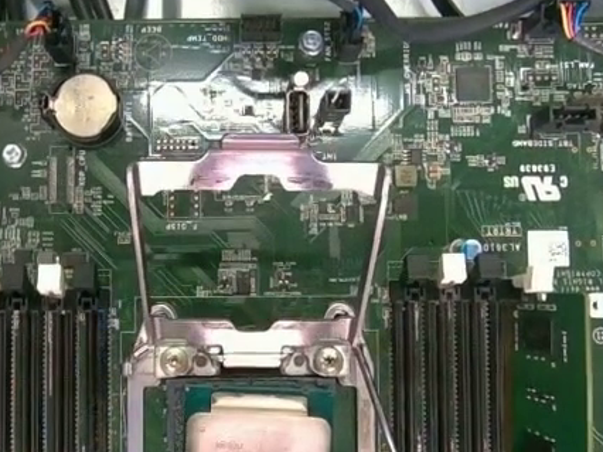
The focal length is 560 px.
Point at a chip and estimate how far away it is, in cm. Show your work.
Position in the image: (470, 78)
Endpoints: (455, 85), (490, 85)
Span in the image = 490 - 455 = 35 px
Physical span ~ 1.1 cm
Distance from the camera = focal length * physical span / span in the image = 560 * 1.1 / 35 = 17.6 cm
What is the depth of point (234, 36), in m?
0.18
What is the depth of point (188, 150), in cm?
17.8
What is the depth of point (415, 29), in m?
0.17
